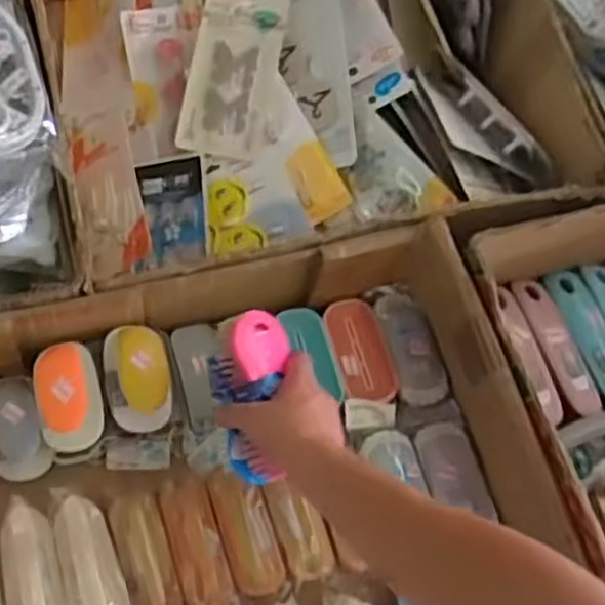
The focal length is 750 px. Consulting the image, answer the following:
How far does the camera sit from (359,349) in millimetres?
847

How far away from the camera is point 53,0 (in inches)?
38.91

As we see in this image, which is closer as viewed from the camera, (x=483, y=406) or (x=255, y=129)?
(x=483, y=406)

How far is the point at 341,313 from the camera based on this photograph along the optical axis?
33.79 inches

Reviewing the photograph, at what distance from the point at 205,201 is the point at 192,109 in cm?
11.2

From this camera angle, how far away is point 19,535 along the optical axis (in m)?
0.66

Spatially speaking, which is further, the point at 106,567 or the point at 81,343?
the point at 81,343

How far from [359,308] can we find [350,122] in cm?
21.8

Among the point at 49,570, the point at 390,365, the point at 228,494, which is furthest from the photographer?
the point at 390,365

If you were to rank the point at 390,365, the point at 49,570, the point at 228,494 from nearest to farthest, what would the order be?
the point at 49,570 < the point at 228,494 < the point at 390,365

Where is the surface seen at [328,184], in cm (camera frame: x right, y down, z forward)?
(2.4, -13.0, 91.0)

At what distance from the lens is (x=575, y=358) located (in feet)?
2.88

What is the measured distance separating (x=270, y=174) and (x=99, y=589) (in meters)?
0.49

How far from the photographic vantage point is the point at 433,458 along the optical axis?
0.80m

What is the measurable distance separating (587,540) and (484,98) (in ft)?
1.68

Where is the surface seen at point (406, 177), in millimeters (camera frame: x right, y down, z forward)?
(110, -135, 919)

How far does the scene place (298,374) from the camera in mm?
680

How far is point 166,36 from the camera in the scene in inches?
37.07

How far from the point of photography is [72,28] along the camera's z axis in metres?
0.98

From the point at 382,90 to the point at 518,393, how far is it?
41.7cm

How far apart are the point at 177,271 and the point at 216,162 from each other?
0.571 feet

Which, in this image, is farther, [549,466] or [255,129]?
[255,129]

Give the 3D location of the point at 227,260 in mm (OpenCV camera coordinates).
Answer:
(-79, -40, 775)
